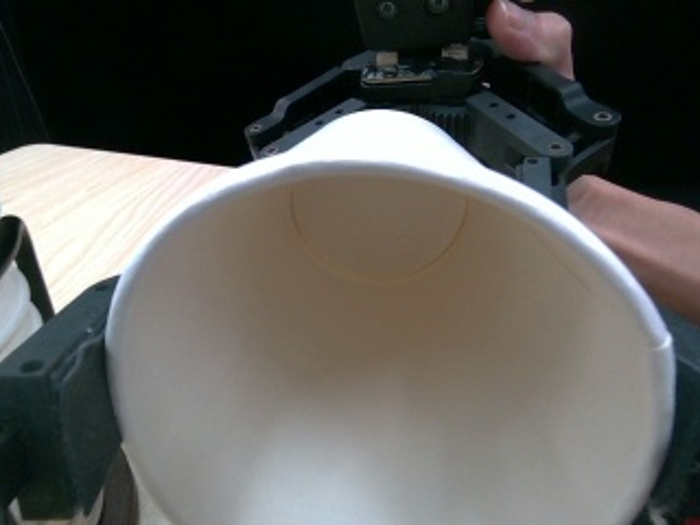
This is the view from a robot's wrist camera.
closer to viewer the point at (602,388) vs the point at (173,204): point at (602,388)
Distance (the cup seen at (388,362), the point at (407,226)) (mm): 44
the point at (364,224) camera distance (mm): 146
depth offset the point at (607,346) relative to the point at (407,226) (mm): -71
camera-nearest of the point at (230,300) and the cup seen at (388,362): point at (230,300)
